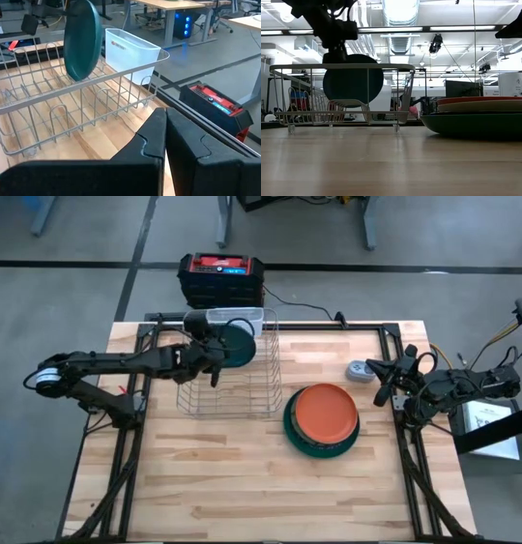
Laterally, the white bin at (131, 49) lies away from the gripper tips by 2.3 inches left.
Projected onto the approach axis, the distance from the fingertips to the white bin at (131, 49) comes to 15.7 inches.
